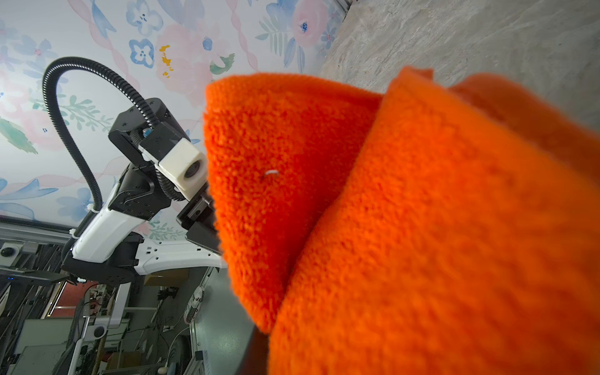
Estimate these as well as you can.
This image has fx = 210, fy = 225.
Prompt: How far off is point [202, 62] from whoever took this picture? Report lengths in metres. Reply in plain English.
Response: That's 0.622 m.

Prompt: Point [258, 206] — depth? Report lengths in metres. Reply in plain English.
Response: Around 0.063 m.

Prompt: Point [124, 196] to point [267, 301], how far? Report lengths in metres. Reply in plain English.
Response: They're about 0.334 m apart.

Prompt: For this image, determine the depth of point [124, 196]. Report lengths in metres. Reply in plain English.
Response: Close to 0.304 m.

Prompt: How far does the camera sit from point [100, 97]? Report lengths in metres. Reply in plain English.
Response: It's roughly 0.545 m from the lens.

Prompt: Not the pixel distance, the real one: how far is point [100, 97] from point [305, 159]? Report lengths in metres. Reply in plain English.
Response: About 0.716 m apart.

